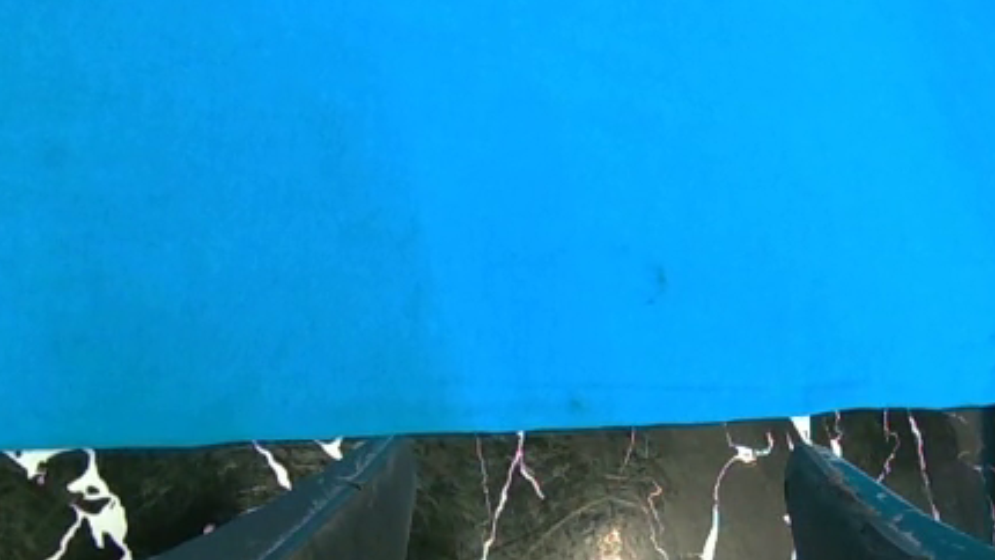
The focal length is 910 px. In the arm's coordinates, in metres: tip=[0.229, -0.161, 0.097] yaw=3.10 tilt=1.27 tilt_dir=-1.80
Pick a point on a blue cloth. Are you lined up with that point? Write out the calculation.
Blue cloth: at (322, 114)
Spot straight below the gripper: (421, 540)
Error right in the picture ≈ -0.037 m
Error up in the picture ≈ 0.106 m
Picture right, in the arm's axes = (cos(yaw), sin(yaw)) = (cos(3.10), sin(3.10)) = (-0.999, 0.042)
Picture up, in the arm's axes = (-sin(yaw), cos(yaw)) = (-0.042, -0.999)
Move = error right × picture right + error up × picture up = -0.037 × (-0.999, 0.042) + 0.106 × (-0.042, -0.999) = (0.033, -0.107) m
Target = tip + move = (0.229, -0.161) + (0.033, -0.107) = (0.262, -0.268) m
Length of the move = √(0.033² + (-0.107)²) = 0.112 m
Lined up (within 0.02 m)? 0.112 ≥ 0.02, so no
